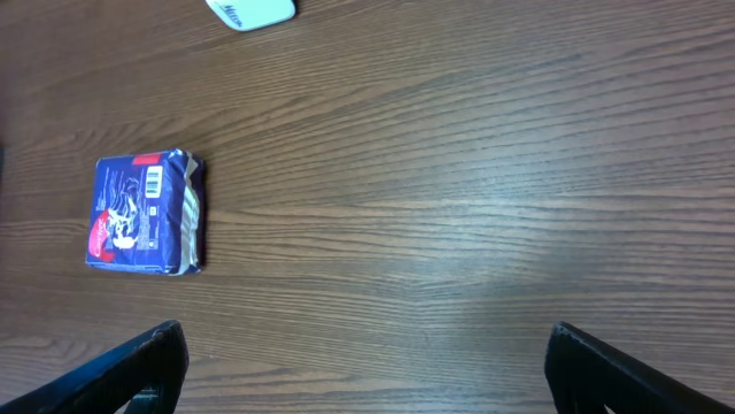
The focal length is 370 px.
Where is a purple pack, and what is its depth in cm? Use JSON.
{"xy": [146, 220], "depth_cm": 38.8}
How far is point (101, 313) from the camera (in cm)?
47.4
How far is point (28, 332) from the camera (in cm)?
51.9
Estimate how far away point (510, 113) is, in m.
0.329
